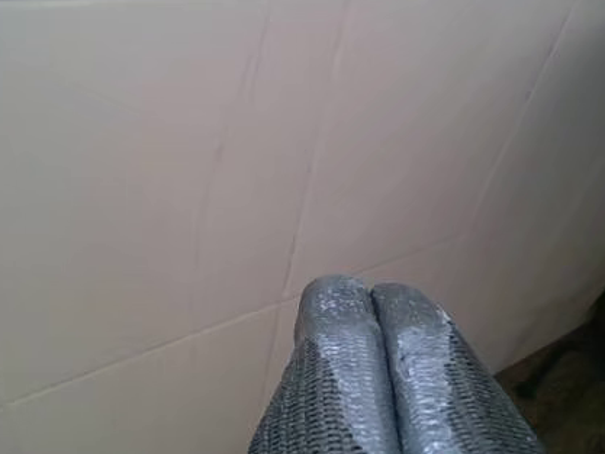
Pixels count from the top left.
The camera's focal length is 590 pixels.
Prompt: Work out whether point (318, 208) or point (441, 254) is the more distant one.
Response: Point (441, 254)

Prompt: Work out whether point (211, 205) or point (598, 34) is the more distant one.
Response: Point (598, 34)

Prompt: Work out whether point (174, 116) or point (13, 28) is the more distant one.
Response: Point (174, 116)

